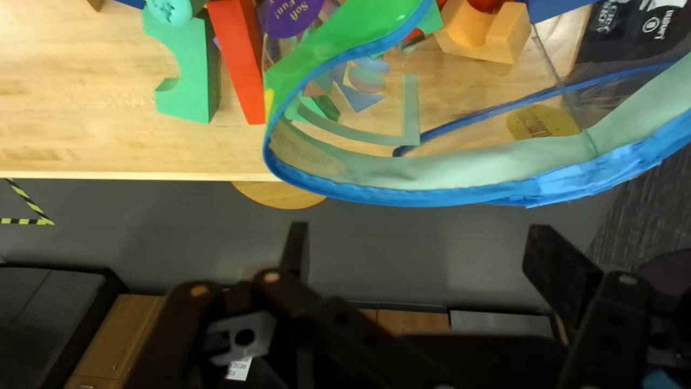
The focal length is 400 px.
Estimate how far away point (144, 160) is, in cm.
66.4
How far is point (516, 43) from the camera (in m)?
0.344
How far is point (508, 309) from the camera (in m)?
2.344
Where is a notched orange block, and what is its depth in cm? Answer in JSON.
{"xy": [505, 32], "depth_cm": 33.0}
